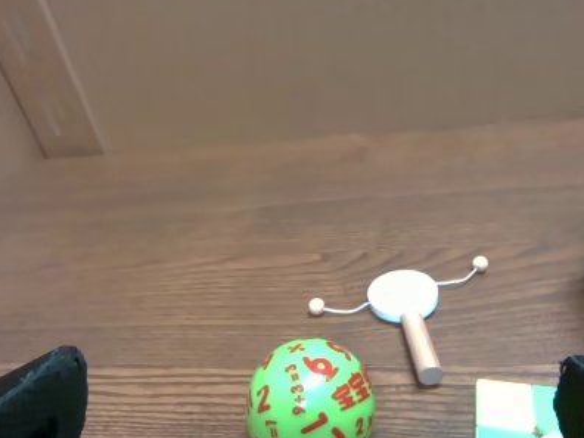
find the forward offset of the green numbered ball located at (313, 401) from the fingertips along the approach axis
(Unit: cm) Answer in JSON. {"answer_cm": 8.4}
